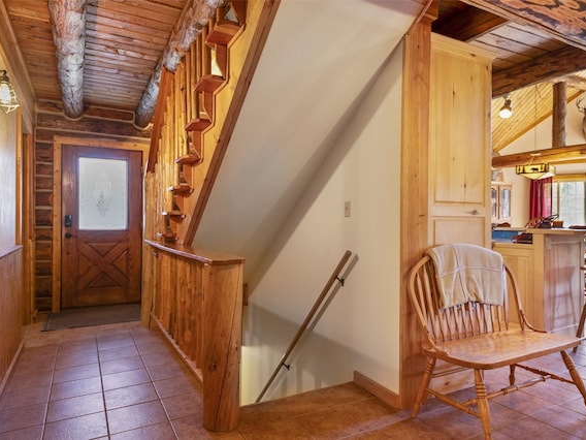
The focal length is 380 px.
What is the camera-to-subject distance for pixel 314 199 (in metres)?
3.14

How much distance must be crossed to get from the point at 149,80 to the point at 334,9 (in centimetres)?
290

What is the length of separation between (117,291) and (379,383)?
409 centimetres

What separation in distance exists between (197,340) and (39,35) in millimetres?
2859

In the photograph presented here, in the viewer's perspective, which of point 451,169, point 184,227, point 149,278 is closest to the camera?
point 451,169

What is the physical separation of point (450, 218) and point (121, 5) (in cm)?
280

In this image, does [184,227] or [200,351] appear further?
[184,227]

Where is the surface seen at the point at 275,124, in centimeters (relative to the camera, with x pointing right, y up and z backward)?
(-11, 64, -253)

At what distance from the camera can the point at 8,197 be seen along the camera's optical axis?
289cm

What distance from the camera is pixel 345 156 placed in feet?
9.02

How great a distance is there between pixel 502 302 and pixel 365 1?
1956mm

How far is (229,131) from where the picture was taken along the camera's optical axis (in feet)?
8.06

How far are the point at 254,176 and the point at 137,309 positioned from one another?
3013 millimetres

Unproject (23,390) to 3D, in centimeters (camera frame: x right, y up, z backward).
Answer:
(-172, -109, -244)

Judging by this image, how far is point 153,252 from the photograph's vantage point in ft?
12.7

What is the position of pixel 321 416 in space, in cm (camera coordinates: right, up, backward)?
(16, -110, -212)

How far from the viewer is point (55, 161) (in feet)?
15.8

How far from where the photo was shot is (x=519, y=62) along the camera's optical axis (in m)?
3.56

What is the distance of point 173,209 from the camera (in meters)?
3.54

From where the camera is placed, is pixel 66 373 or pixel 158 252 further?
pixel 158 252

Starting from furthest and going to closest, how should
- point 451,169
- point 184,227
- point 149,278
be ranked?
point 149,278 > point 184,227 > point 451,169

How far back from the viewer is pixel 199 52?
9.52 feet

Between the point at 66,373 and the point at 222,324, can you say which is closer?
the point at 222,324
